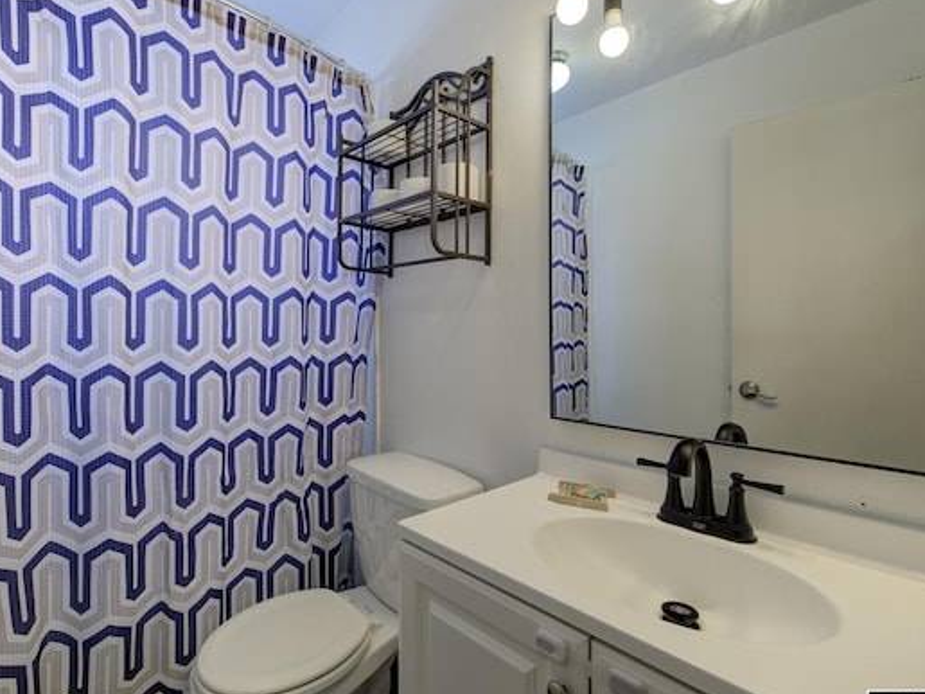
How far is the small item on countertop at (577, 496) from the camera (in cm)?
98.5
